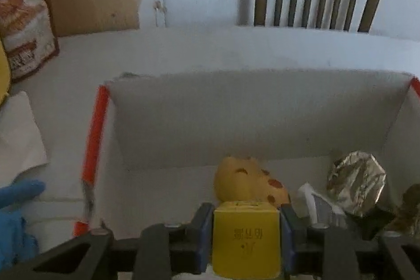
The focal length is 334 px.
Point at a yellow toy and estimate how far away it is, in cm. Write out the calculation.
Pixel: (245, 181)
Edges: (213, 178), (282, 183)
Span in the image = √((282 - 213)² + (183 - 178)²) = 69 px
Physical span ≈ 5.8 cm
Distance = focal length × physical span / span in the image = 334 × 5.8 / 69 = 28.1 cm
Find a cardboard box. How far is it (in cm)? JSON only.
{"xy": [255, 106], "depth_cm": 28.3}
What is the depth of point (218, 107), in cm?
27.7
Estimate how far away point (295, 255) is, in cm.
10.0
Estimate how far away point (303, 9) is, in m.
1.079
